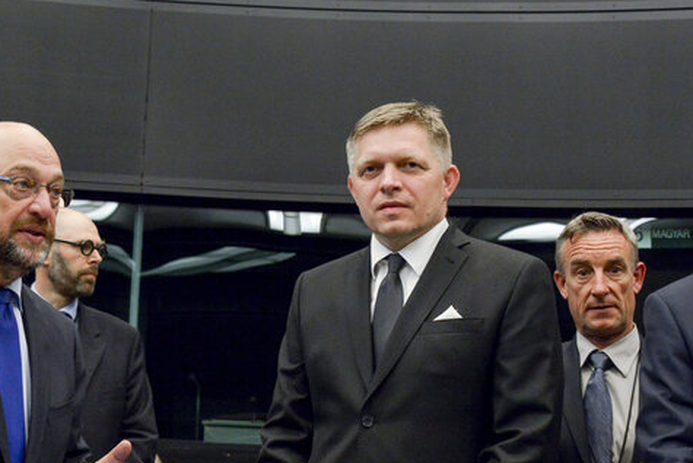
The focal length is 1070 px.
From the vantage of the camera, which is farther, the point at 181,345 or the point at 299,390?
the point at 181,345

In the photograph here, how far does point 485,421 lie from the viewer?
2.13 meters

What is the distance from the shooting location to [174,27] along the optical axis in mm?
5316

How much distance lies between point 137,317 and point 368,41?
5.79ft

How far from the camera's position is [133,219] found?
516cm

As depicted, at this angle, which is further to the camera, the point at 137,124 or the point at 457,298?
the point at 137,124

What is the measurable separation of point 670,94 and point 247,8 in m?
2.08

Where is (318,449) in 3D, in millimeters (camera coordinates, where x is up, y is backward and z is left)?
(-448, -2196, 57)

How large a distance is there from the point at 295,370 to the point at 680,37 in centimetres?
362

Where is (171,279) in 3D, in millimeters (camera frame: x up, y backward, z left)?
(-230, -5092, 837)

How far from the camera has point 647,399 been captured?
7.14ft

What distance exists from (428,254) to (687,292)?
1.75 feet

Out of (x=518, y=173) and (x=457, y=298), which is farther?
(x=518, y=173)

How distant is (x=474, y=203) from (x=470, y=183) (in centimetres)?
11

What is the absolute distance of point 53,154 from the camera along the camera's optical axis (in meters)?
2.15

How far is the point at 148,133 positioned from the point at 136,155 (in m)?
0.12

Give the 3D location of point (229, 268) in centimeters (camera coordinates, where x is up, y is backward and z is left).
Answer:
(-18, -514, 56)

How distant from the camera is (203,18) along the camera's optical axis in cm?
533

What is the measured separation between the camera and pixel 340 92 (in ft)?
17.4

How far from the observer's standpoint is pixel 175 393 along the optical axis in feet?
16.5

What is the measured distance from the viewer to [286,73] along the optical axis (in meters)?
5.31
